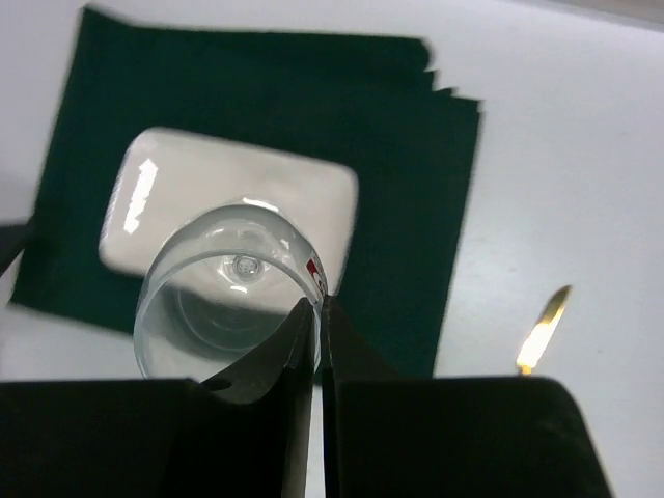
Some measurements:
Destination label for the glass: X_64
Where along the depth axis is the plate at x=218, y=187, counting from the camera? Reply in plain English.

The z-distance from the camera to the plate at x=218, y=187 is 44.7 centimetres.

what is distance of the point at x=447, y=46 to the camera
Reply in plain English.

The z-distance from the camera to the point at x=447, y=46 is 49.3 centimetres.

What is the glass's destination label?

X_64

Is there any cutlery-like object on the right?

Yes, a gold one.

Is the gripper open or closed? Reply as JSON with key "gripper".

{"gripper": "closed"}

Is the point at x=643, y=105 set back farther from the camera than the point at x=312, y=468? Reply YES or NO.

YES.

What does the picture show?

A dark gripper holds a clear glass above a white rectangular plate on a dark green cloth, with a gold utensil lying on the white surface to the right.

